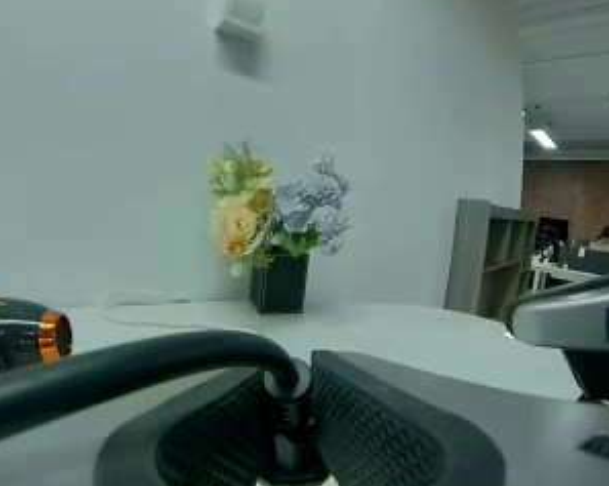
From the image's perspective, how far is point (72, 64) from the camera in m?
0.398

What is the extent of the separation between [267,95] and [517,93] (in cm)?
193.1

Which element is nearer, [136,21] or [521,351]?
[136,21]

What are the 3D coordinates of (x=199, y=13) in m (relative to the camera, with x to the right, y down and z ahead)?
(-0.210, -0.461, 0.504)

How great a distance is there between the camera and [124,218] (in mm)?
510

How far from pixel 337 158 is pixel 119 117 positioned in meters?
0.523

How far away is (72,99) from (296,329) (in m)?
0.564

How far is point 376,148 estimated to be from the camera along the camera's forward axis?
872 millimetres

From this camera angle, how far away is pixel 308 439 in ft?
0.341

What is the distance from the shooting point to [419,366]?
0.455 m

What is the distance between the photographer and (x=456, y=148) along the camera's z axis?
3.887ft

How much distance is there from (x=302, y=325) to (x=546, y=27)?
10.936 feet

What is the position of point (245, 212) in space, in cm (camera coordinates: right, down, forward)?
(-8.1, -4.1, 41.6)

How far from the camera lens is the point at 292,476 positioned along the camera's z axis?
0.106 meters

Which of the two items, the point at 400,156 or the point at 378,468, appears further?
the point at 400,156

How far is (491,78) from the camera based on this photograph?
1375mm

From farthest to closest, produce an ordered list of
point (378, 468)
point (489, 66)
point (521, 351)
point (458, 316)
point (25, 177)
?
point (489, 66) → point (458, 316) → point (521, 351) → point (25, 177) → point (378, 468)

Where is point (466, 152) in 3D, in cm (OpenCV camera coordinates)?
(71.8, -38.4, 124.7)

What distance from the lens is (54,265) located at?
1.473ft

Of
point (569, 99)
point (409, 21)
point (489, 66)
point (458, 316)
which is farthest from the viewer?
point (569, 99)

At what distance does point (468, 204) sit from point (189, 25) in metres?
1.194

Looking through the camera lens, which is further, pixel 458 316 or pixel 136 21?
pixel 458 316

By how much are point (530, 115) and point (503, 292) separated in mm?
3940
